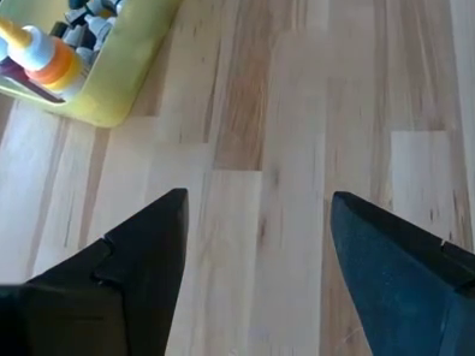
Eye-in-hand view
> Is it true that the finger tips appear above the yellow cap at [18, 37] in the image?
no
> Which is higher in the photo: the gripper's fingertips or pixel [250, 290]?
the gripper's fingertips
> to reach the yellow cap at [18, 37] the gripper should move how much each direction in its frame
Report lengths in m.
left: 0.147 meters / up: 0.034 meters / forward: 0.160 meters
